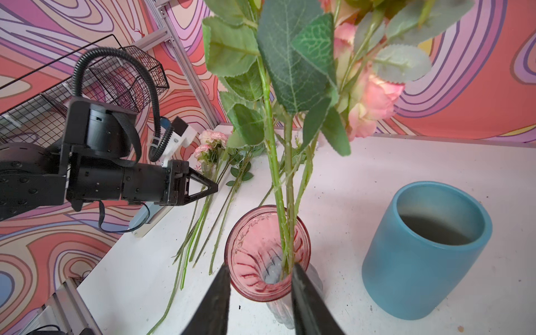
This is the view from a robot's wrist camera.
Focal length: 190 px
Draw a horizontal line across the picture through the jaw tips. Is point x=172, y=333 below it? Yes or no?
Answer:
Yes.
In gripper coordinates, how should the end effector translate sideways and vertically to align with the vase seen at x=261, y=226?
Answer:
In the gripper's own frame, pointing the fingers straight at the vase seen at x=261, y=226 calls for a shift of 0.002 m right and 0.094 m down.
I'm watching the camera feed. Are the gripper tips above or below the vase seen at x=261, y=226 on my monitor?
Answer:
In the picture, the gripper tips are below the vase seen at x=261, y=226.
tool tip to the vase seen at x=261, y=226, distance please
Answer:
The Euclidean distance from the gripper fingertips to the vase seen at x=261, y=226 is 0.163 m.
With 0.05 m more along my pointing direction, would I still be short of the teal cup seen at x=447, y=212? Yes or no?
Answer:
yes
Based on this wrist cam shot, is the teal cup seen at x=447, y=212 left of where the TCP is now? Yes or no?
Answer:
no
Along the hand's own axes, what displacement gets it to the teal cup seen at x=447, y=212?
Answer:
In the end effector's frame, the offset from the fingertips to the teal cup seen at x=447, y=212 is 0.202 m right, 0.042 m down and 0.099 m forward.
